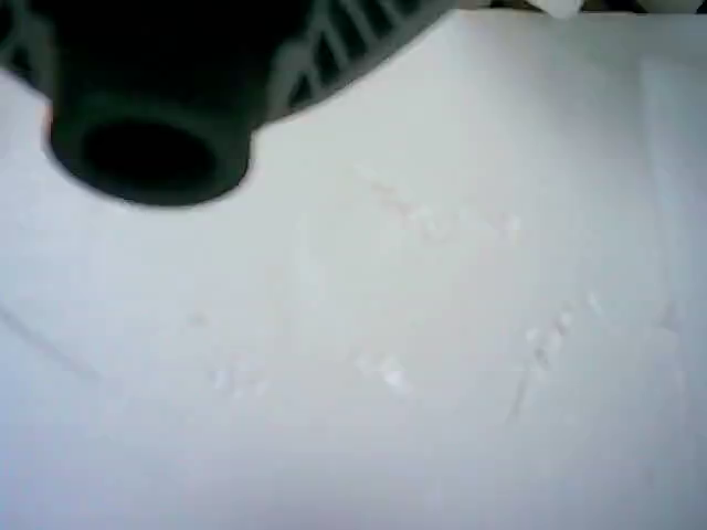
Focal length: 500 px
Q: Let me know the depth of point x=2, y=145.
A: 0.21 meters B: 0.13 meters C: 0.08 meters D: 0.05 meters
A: A
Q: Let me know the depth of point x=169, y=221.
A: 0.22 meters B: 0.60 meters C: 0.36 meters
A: A
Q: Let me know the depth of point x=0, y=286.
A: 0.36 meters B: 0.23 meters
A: B
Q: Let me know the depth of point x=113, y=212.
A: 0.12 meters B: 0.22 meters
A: B
